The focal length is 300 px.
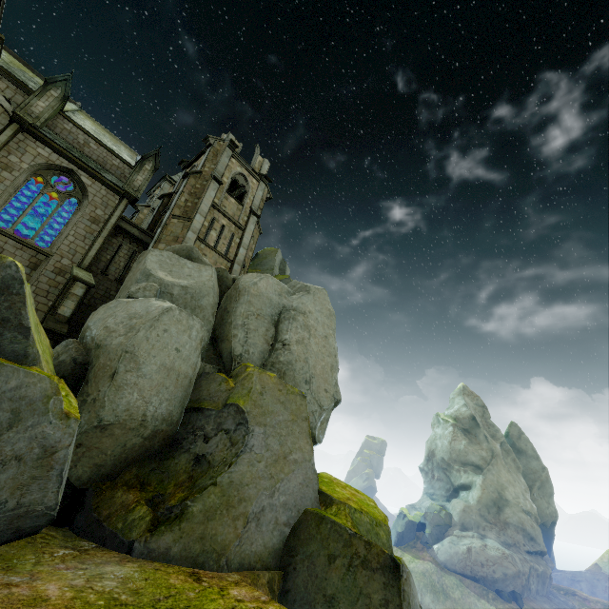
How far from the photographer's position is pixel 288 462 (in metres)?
11.2

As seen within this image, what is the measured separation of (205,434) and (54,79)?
22886 mm

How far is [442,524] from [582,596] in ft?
64.1

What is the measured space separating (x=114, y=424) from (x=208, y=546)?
4.68 metres

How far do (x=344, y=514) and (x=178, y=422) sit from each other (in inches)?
272

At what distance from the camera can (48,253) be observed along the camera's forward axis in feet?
55.4

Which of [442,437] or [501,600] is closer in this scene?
[501,600]

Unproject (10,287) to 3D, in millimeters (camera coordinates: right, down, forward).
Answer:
(-7460, -423, 7738)

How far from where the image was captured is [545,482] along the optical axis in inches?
2050

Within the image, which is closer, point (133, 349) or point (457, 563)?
point (133, 349)

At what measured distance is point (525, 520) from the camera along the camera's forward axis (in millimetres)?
41406

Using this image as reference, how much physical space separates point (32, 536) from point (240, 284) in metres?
12.9

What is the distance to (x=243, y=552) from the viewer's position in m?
8.75

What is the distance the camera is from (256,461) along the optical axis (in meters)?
10.7

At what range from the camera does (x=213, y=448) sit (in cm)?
1101

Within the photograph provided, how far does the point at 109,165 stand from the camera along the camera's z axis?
23125 millimetres

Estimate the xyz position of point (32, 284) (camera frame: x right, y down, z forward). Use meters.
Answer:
(-14.34, -1.03, 16.08)

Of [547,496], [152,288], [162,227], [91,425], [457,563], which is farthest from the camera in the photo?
[547,496]

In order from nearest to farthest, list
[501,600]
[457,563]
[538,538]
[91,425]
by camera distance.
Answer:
1. [91,425]
2. [501,600]
3. [457,563]
4. [538,538]

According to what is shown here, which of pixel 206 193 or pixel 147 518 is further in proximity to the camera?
pixel 206 193

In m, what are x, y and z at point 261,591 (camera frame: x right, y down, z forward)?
(-1.14, 7.57, 8.03)

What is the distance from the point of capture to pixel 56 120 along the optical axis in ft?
68.8

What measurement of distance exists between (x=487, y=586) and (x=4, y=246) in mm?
54270
